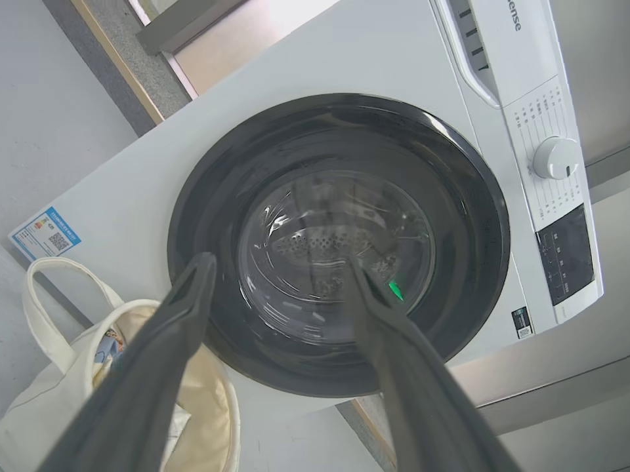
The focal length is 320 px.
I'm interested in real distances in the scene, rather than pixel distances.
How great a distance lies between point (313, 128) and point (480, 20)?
21.7cm

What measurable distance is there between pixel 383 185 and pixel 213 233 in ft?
0.80

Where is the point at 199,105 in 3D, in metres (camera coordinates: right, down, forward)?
(-0.137, -0.154, 0.367)

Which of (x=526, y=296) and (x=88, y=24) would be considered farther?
(x=88, y=24)

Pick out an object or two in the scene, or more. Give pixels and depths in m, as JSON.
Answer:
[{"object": "door", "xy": [461, 262], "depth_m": 0.472}, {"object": "control knob", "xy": [554, 158], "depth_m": 0.422}]

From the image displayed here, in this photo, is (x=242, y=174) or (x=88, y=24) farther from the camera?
(x=88, y=24)

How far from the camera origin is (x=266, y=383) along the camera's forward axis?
534mm

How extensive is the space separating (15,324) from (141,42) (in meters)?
1.02

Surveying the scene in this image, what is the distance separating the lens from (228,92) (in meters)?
0.36

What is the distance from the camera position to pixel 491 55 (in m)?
0.37

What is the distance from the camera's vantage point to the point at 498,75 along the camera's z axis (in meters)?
0.38

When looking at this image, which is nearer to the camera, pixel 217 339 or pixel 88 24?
pixel 217 339

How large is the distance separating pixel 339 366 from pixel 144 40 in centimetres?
121.5

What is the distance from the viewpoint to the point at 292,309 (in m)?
0.55

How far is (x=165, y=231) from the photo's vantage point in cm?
44.0

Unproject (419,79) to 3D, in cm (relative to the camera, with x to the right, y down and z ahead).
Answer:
(11.9, -18.0, 37.5)

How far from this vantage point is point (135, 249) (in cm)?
45.0

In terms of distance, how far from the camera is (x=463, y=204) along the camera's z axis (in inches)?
16.84
